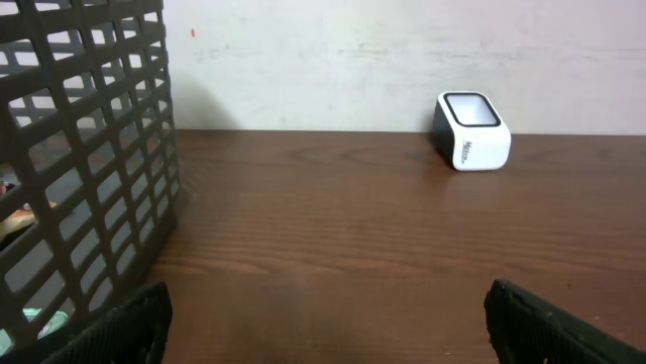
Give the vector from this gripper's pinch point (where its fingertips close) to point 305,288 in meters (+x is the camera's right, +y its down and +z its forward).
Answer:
(-0.019, 0.065, 0.211)

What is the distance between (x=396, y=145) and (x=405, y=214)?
0.652ft

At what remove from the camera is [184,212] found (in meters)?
0.40

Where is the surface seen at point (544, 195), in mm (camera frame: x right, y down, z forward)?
(299, 18, 447)

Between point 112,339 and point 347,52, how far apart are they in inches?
21.43

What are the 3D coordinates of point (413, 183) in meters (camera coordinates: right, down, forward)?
(0.124, 0.001, 0.467)

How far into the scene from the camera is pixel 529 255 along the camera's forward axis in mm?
348

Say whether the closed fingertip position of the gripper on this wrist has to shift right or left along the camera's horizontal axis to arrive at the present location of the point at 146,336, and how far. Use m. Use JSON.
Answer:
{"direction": "left", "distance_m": 0.047}

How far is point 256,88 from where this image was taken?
0.58 m

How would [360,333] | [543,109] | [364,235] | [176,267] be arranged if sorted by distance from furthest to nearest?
[543,109], [364,235], [176,267], [360,333]

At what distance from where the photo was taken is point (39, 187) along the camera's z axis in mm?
159

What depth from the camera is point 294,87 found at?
0.58m

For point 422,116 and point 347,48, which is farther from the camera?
point 422,116

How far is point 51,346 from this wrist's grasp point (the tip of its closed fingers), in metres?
0.06

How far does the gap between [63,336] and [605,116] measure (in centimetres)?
81.7

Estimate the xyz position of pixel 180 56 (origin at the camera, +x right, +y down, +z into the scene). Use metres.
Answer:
(-0.246, -0.213, 0.548)

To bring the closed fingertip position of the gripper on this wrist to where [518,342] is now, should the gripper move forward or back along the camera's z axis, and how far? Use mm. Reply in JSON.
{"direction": "back", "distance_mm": 20}

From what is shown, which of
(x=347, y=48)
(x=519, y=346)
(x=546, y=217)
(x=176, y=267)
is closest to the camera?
(x=519, y=346)

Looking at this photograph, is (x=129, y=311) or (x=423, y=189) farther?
(x=423, y=189)

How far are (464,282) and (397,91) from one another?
374mm

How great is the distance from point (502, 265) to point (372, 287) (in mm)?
140

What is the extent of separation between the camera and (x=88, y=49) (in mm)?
191

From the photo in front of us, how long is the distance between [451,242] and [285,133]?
35.8 cm

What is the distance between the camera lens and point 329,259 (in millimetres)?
338

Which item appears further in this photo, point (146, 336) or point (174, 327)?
point (174, 327)

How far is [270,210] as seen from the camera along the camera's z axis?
40.5 cm

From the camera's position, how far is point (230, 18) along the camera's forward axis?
520 millimetres
